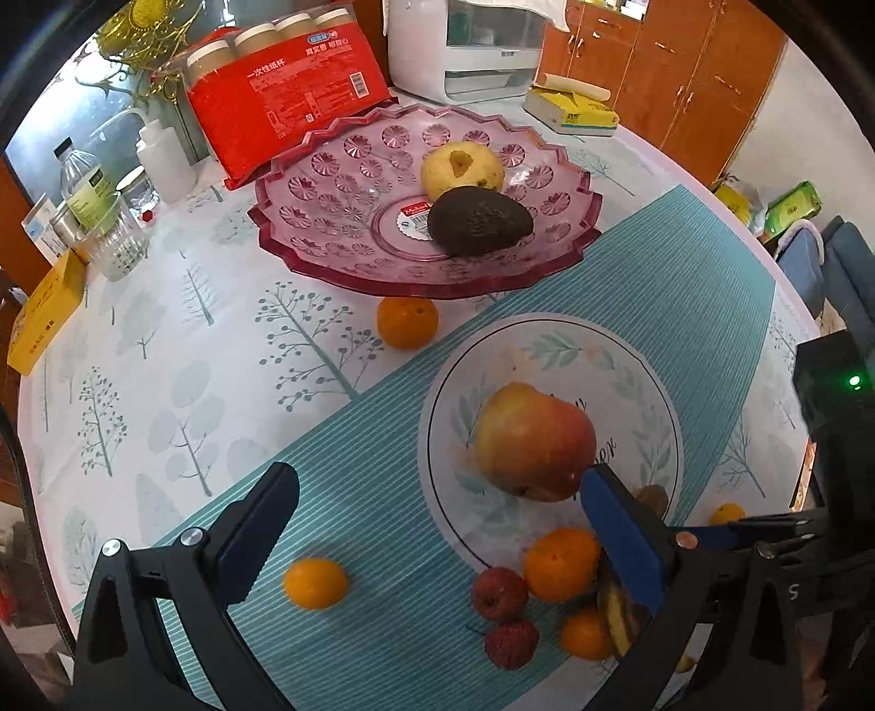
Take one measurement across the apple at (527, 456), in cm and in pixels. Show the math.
True span ≈ 5.4 cm
Opposite edges: (511, 493), (555, 397)
Apparent span = √((555 − 511)² + (493 − 397)²) = 106 px
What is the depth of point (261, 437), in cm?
20.3
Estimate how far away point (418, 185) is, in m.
0.305
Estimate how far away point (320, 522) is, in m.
0.183
